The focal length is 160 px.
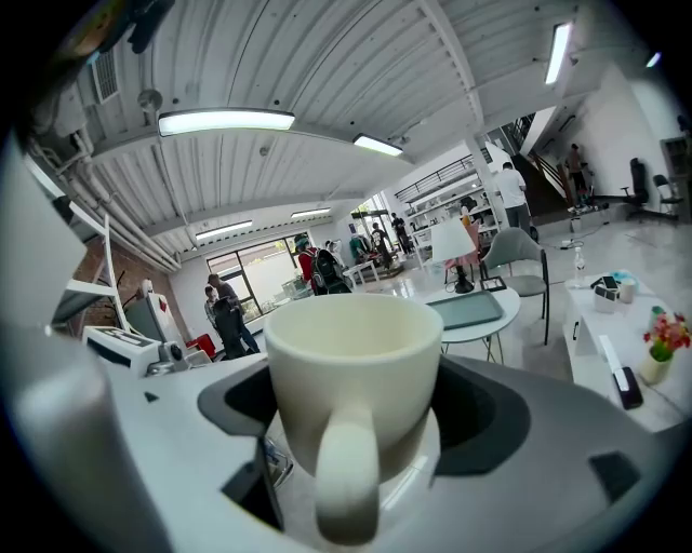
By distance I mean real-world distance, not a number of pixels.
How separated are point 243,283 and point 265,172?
3.375 metres

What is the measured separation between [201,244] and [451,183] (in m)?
6.540

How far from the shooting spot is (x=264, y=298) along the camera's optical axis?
4650 mm

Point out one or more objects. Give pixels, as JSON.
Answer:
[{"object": "cream mug", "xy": [354, 356]}]

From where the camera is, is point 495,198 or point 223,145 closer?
point 223,145

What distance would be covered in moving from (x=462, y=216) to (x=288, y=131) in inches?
134.00

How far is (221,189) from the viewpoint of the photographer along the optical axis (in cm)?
209.9

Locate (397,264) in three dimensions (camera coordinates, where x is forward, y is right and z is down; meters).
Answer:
(4.961, 1.439, -0.329)

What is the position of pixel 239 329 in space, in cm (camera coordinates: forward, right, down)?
(170.9, -135.6, 67.5)

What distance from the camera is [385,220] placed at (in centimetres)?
527.8

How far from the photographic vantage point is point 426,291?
8.964 ft

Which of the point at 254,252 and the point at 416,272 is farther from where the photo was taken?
the point at 254,252

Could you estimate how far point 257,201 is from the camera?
9.729 feet

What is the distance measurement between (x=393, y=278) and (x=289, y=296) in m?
3.050

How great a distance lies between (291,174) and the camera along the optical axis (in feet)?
8.796

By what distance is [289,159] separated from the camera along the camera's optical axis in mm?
2242

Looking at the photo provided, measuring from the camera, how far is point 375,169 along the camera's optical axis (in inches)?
141.41

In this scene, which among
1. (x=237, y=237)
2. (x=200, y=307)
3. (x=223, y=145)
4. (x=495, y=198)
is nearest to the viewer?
(x=223, y=145)
